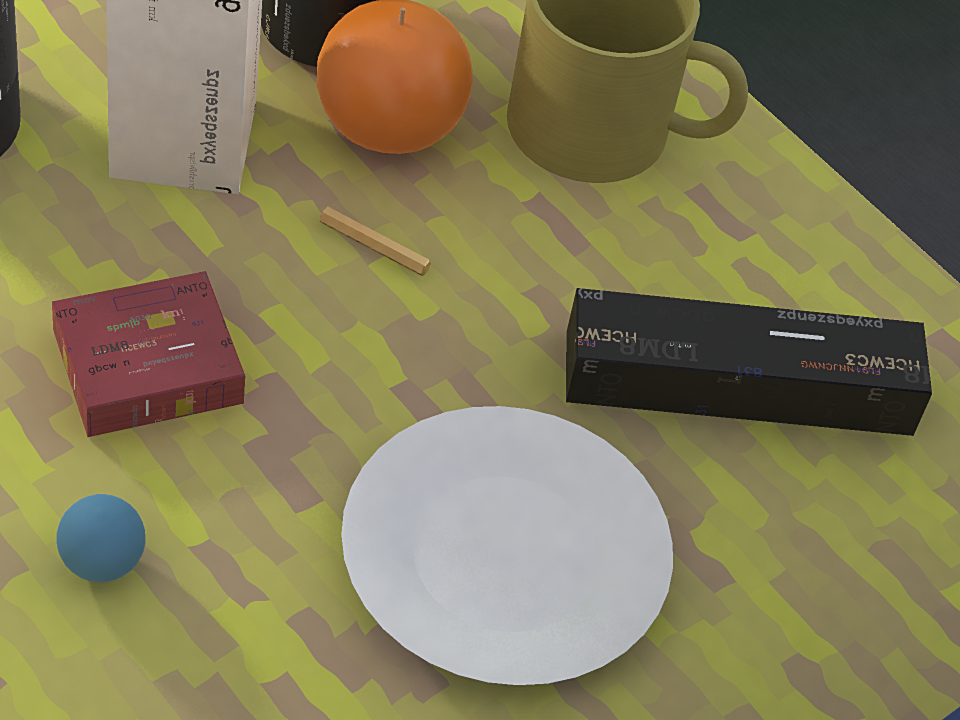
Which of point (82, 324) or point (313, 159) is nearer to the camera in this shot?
point (82, 324)

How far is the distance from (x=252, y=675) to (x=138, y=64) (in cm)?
31.4

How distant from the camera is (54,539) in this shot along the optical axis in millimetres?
1049

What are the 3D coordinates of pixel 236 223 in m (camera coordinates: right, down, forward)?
(-0.127, -0.071, 1.182)

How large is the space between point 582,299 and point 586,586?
15.1 centimetres

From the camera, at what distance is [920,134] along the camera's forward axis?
2.540m

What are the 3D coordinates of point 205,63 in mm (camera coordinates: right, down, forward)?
(-135, -146, 1122)

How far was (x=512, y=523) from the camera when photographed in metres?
1.080

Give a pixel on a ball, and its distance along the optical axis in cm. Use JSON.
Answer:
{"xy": [100, 538], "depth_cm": 100.9}

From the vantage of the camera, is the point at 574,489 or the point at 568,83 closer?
the point at 574,489

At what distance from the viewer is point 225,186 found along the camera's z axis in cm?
119.0

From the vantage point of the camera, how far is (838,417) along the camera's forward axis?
113.6 cm

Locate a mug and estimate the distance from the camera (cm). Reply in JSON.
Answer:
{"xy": [606, 93], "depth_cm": 117.7}

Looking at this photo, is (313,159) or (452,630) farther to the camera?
(313,159)

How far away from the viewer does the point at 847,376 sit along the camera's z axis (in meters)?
1.118

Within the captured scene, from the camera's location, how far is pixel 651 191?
1.231 metres

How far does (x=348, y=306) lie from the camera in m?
1.156

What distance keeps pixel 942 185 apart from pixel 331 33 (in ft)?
4.673

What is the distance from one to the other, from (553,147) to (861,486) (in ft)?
0.817
